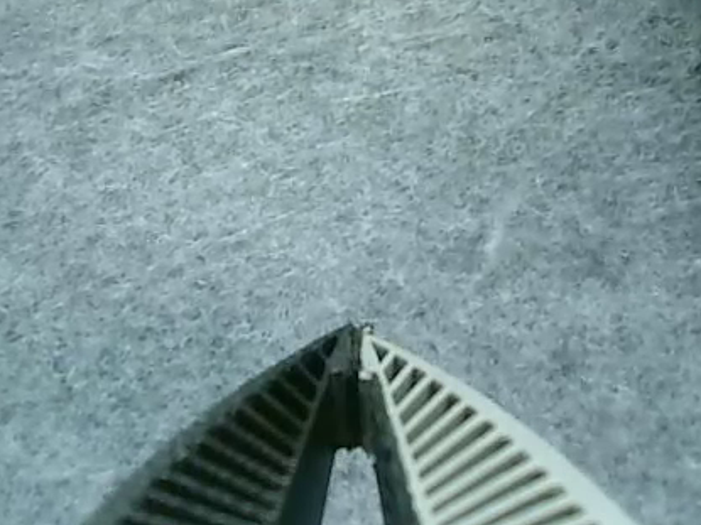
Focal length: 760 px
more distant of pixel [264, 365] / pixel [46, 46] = Pixel [46, 46].
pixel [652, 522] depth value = 151 mm.
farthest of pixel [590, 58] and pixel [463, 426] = Pixel [590, 58].
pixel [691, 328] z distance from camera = 160 mm.
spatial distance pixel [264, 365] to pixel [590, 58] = 107 mm.
